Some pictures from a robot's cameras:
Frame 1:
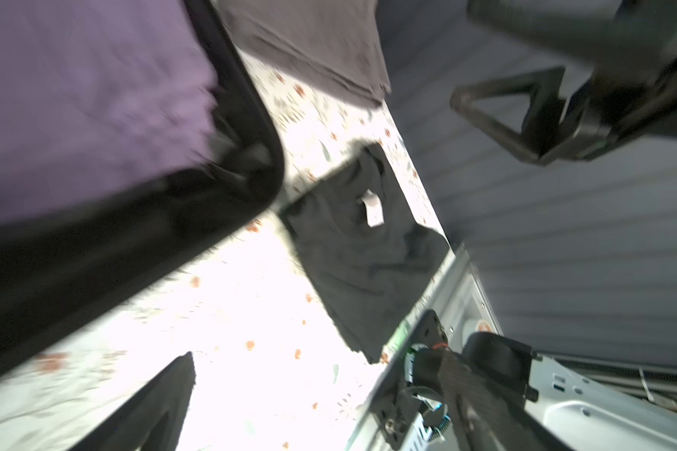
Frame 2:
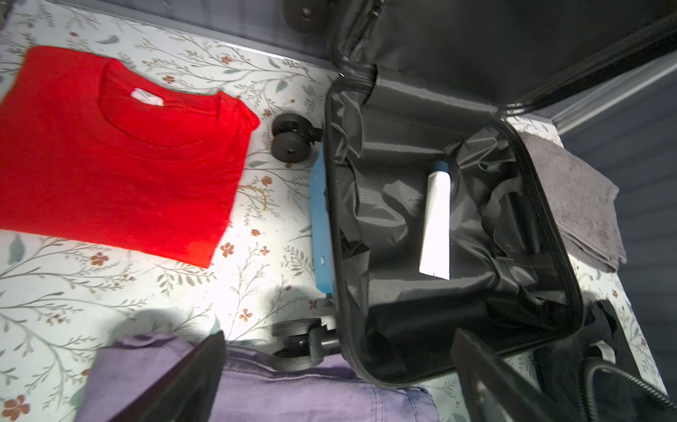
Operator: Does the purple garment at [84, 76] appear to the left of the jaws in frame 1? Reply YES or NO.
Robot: YES
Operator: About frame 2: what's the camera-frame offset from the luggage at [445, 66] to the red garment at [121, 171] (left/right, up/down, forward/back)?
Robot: 391 millimeters left, then 138 millimeters down, then 45 millimeters back
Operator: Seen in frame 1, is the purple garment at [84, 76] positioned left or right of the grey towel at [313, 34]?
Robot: left
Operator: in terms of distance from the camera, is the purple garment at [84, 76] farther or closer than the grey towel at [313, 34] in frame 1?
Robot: closer
